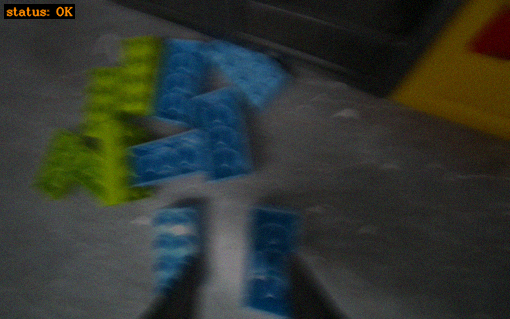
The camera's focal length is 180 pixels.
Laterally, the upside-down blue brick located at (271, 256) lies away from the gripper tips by twenty millimetres to the right.
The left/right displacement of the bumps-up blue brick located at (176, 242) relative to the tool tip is forty-nine millimetres to the left.
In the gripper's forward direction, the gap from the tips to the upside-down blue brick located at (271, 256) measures seventeen millimetres.
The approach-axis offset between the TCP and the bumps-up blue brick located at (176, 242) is thirty-four millimetres.
